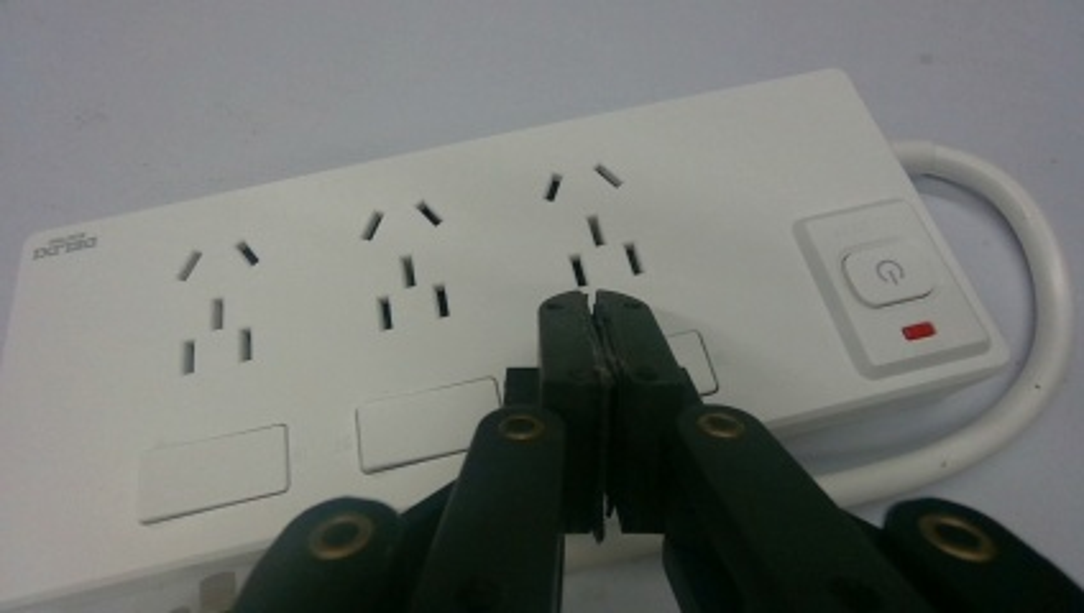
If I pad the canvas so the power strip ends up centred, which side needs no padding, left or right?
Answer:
right
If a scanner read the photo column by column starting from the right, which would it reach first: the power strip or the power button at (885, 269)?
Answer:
the power button
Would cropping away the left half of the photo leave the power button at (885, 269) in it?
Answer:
yes
